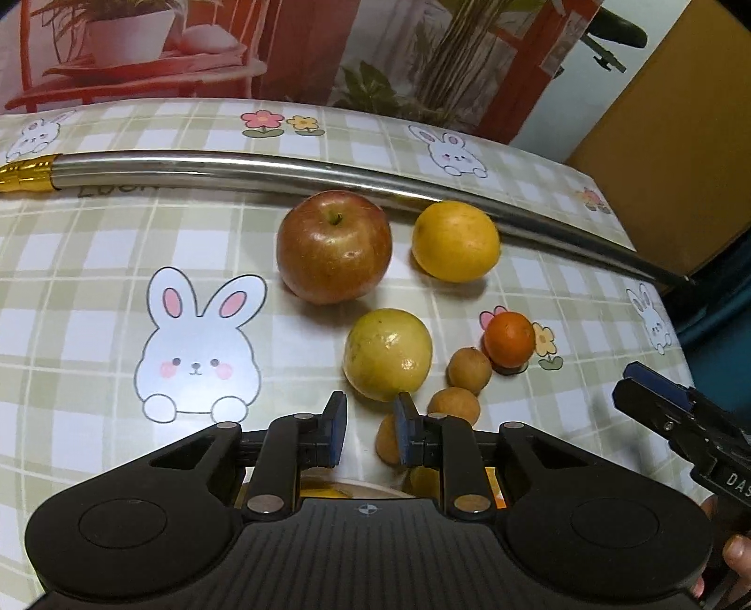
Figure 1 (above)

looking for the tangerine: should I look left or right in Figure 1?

Right.

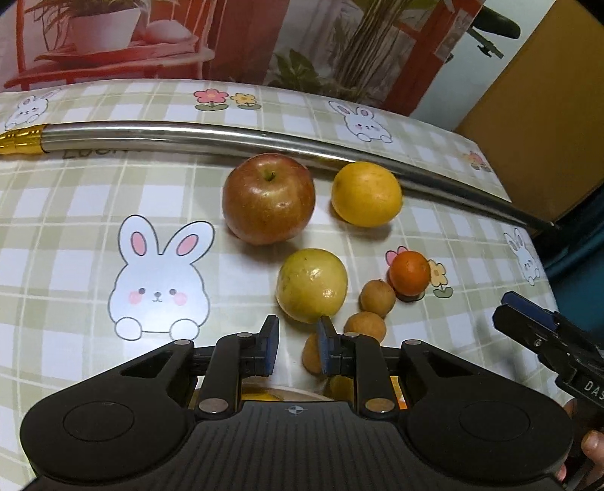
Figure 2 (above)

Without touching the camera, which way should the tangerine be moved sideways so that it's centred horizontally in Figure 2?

Left.

